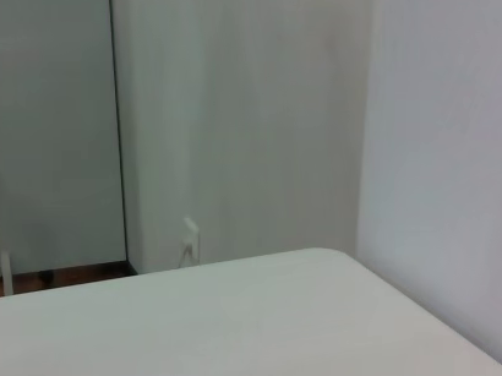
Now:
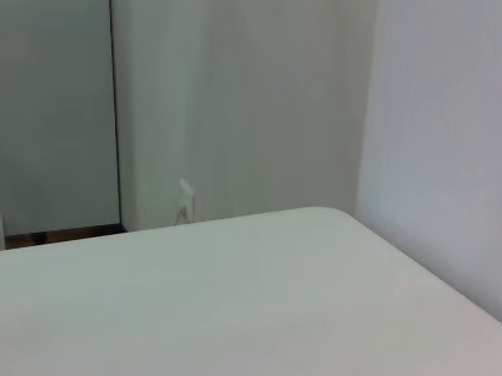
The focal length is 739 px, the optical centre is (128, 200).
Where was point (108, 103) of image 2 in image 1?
[112, 141]
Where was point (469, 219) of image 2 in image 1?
[465, 261]
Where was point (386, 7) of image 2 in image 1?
[378, 54]
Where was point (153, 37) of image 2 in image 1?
[155, 78]
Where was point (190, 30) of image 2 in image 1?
[191, 71]
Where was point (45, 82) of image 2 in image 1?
[51, 122]
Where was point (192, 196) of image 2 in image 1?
[197, 234]
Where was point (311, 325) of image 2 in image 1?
[312, 368]
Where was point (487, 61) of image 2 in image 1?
[476, 107]
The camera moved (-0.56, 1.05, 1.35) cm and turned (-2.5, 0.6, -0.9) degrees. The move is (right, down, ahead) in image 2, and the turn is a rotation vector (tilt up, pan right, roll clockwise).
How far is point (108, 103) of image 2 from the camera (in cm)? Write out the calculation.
Match in image 1: (112, 141)
Lens distortion: small
Without the rotation = (112, 141) rotated by (2.5, -0.6, 0.9) degrees = (105, 108)
Shift in y = 108 - 103 = 5 px, too small to triangulate
Depth by eye ~ 181.4 cm
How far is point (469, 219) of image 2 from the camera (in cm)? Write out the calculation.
Match in image 1: (465, 261)
Lens distortion: small
Without the rotation = (465, 261) rotated by (2.5, -0.6, 0.9) degrees = (454, 234)
Shift in x = 454 - 469 = -15 px
Pixels from centre = 454 - 128 = 326 px
Depth = (focal length * move right - pixels from centre * move ahead) / shift = (739 * (-0.56) - 326 * 1.35) / (-15) = (-413.84 - 440.1) / (-15) = -853.94 / (-15) = 56.9 cm
